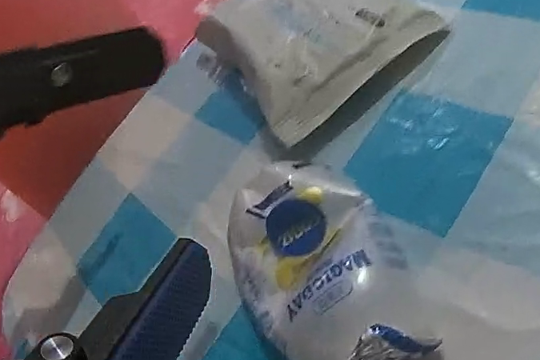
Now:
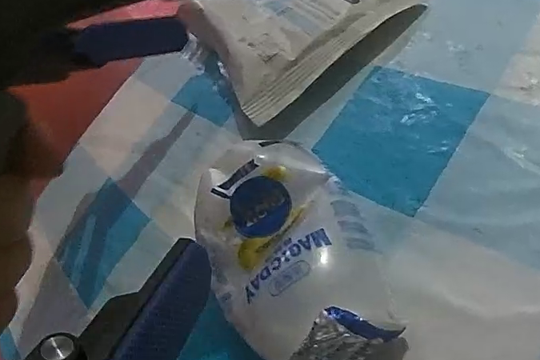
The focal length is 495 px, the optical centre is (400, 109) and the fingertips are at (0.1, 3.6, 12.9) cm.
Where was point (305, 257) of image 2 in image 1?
[347, 277]
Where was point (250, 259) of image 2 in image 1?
[288, 278]
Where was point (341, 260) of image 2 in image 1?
[380, 279]
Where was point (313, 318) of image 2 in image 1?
[358, 334]
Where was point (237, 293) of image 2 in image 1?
[277, 310]
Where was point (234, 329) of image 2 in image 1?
[274, 344]
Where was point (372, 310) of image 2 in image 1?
[412, 326]
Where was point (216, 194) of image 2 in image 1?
[251, 214]
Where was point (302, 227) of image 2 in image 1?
[341, 248]
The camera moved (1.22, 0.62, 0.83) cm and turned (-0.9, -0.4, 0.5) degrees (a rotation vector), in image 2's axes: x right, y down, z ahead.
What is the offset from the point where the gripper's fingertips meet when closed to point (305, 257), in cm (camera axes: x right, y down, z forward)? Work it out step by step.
In image 1: (347, 277)
Lens distortion: small
Corrected for the turn = (347, 277) rotated by (0.9, 0.4, -0.5) degrees = (352, 269)
Disparity in x = 352 − 305 = 47 px
Pixels from centre = 352 − 400 = -48 px
Depth = (focal length × move right − pixels from centre × move ahead) ÷ disparity = (495 × 1.22 − (-48) × 0.83) ÷ 47 = (603.9 − (-39.84)) ÷ 47 = 643.74 ÷ 47 = 13.7 cm
Right of the camera ≈ -2.7 cm
Down from the camera ≈ 4.3 cm
From the fingertips = (right, down, depth) − fingertips = (-2.7, 4.3, 13.7) − (0.1, 3.6, 12.9) = (-2.8, 0.7, 0.8) cm
Is that point where the fingertips would close? maybe
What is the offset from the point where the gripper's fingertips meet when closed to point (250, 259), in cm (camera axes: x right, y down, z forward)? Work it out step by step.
In image 1: (288, 278)
Lens distortion: too large to triangulate
Estimated depth ≈ 15.3 cm
Right of the camera ≈ -5.0 cm
Down from the camera ≈ 5.0 cm
From the fingertips = (right, down, depth) − fingertips = (-5.0, 5.0, 15.3) − (0.1, 3.6, 12.9) = (-5.1, 1.4, 2.4) cm
Is that point where the fingertips would close? no
